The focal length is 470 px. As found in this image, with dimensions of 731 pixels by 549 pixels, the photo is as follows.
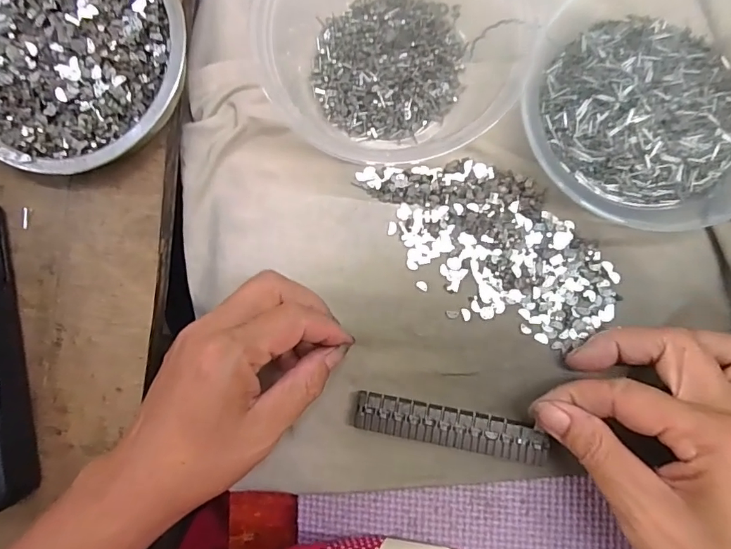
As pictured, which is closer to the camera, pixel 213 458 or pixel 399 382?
pixel 213 458

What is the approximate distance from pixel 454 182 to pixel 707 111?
0.122 m

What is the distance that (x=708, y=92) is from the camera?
0.236 m

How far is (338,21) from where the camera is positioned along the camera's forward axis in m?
0.261

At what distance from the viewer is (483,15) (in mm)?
270

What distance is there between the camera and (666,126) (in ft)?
0.771

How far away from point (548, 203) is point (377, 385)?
0.445 ft

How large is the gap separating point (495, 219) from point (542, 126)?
0.171ft

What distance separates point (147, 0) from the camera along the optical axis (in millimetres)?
220

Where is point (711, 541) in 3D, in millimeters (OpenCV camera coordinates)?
(126, 97, 188)

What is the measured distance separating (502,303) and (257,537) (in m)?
0.194

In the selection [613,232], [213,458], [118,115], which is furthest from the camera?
[613,232]

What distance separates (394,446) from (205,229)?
167mm

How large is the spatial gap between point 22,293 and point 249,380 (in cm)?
14.6

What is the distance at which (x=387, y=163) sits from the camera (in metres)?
0.269

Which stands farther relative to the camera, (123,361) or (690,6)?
(690,6)

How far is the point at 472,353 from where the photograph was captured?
26.0cm

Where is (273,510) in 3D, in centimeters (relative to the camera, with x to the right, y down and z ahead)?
(-5.4, 13.6, 27.6)

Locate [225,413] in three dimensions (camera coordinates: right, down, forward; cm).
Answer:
(-6.0, 5.8, 19.7)

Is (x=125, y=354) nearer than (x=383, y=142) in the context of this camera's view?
Yes

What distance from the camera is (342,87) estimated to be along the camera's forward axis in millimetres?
261

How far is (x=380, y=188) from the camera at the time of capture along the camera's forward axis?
26.7 centimetres

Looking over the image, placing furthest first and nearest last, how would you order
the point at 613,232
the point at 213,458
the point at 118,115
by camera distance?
the point at 613,232 → the point at 118,115 → the point at 213,458
